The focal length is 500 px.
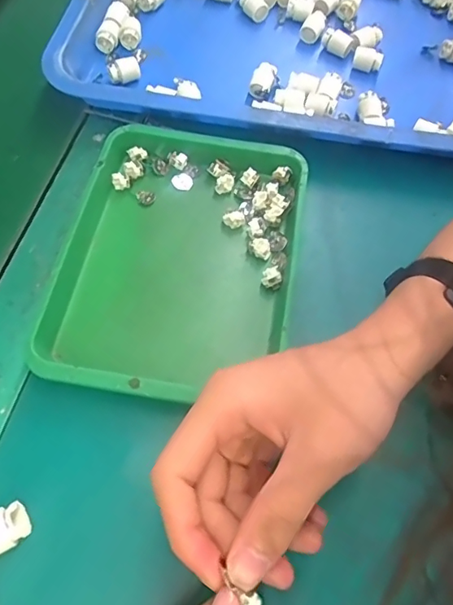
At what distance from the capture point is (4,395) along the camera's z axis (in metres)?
0.34

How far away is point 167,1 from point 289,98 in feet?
0.64

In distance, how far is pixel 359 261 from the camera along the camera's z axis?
0.39 metres

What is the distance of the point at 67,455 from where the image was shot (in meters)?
0.32

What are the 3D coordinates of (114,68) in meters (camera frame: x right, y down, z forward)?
(-0.101, -0.210, 0.433)

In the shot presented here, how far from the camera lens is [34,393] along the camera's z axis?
337 millimetres

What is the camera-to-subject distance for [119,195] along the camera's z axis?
39.7cm

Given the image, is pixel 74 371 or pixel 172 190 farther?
pixel 172 190

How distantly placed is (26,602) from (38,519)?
0.04m

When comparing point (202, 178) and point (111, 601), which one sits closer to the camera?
point (111, 601)

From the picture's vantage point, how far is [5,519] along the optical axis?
0.944 ft

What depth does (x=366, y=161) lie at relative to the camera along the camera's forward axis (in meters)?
0.42

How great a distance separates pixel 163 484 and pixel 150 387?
0.09 m

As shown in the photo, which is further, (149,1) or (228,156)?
(149,1)

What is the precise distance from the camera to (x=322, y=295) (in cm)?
36.0

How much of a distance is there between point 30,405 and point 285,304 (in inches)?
7.10

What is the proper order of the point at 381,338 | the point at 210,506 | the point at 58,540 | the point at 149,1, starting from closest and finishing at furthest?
the point at 210,506
the point at 381,338
the point at 58,540
the point at 149,1

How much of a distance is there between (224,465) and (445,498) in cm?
13.9

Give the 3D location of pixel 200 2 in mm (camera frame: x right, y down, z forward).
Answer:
(-28, -317, 502)

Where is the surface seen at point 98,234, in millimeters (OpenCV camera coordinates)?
(-99, -54, 388)

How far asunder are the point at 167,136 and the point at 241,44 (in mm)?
165

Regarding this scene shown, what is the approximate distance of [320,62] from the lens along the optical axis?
0.47m

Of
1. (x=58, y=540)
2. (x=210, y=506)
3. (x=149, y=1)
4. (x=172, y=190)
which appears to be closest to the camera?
(x=210, y=506)
